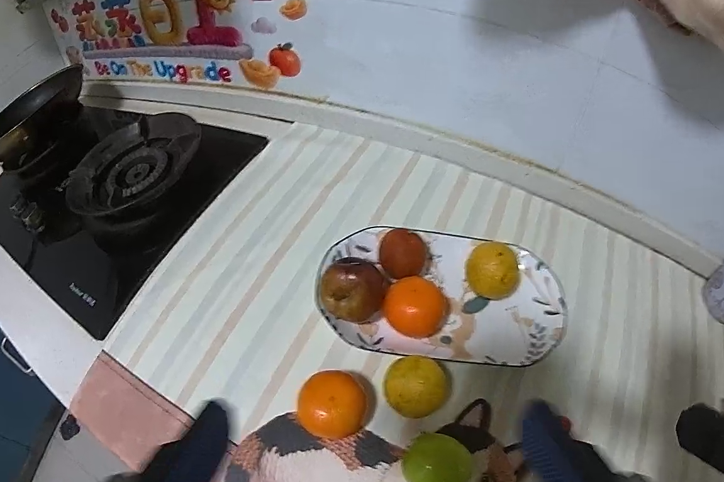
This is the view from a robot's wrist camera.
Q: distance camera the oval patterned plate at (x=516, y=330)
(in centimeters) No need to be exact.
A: Roughly 41 centimeters.
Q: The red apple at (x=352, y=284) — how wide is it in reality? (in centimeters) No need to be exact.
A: Roughly 6 centimeters.
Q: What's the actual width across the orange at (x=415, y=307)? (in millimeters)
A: Roughly 62 millimeters.
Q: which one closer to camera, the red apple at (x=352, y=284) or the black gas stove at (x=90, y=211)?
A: The red apple.
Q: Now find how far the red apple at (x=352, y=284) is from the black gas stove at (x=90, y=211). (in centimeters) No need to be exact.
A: Roughly 42 centimeters.
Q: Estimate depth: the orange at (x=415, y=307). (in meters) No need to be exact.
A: Roughly 0.37 meters.
